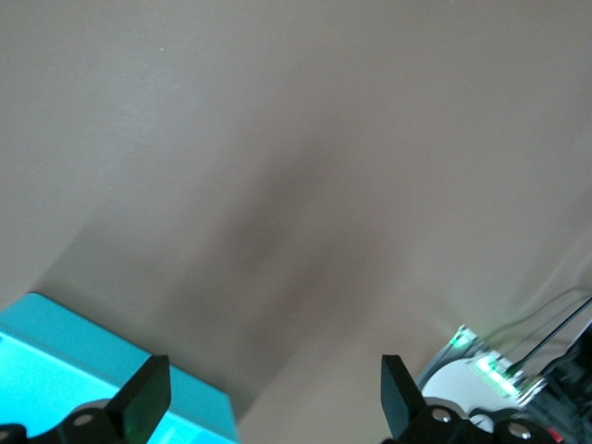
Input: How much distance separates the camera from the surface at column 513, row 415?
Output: 52.2 centimeters
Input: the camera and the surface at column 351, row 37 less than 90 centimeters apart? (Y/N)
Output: Y
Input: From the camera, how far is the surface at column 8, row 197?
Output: 39.9 centimeters
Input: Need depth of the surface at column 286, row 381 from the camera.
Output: 55.5 centimeters
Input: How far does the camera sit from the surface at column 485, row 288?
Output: 61.5 centimeters
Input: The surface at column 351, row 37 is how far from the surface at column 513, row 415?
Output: 58.0 centimeters
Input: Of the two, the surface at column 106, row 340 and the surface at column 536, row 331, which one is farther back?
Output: The surface at column 536, row 331
